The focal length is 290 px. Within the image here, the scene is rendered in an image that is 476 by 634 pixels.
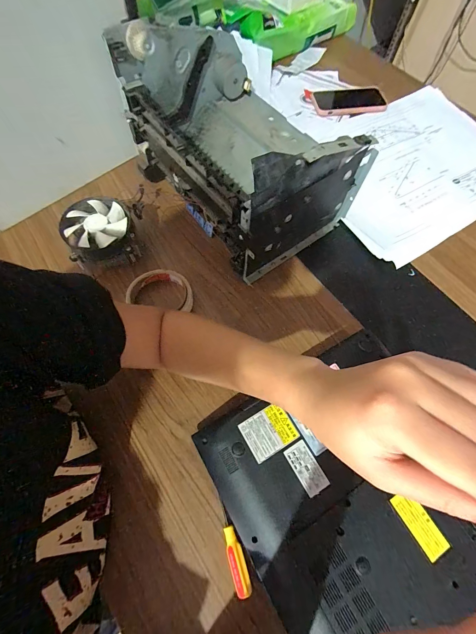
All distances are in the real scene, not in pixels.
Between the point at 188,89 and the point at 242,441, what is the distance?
518mm

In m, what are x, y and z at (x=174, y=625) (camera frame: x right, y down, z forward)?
(-0.062, 0.301, 0.279)

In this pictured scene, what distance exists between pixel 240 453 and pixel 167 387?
4.90 inches

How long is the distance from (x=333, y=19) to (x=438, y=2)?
3.177 feet

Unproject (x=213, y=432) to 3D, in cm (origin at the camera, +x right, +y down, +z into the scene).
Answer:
(-2.7, 13.1, 32.5)

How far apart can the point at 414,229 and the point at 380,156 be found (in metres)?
0.18

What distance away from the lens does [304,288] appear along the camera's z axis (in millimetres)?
434

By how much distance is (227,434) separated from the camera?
32.1cm

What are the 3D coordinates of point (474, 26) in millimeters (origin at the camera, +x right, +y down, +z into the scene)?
(954, -1172, 1159)

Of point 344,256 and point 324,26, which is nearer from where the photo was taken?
point 344,256

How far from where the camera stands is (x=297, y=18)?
0.66 metres

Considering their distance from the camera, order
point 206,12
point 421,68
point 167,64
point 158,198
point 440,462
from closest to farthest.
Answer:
1. point 440,462
2. point 167,64
3. point 158,198
4. point 206,12
5. point 421,68

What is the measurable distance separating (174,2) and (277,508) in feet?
2.71

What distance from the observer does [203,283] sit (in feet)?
1.42

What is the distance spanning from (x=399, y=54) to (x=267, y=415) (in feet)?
6.50

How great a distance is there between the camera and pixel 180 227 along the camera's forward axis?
470mm

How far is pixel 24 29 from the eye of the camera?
0.36 m

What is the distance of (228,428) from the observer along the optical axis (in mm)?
324

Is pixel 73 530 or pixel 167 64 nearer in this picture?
pixel 73 530

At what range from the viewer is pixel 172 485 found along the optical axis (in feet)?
1.07

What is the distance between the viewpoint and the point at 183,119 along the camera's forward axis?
47.7cm

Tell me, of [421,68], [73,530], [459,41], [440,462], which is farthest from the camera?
[421,68]

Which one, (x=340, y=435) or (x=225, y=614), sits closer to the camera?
(x=340, y=435)
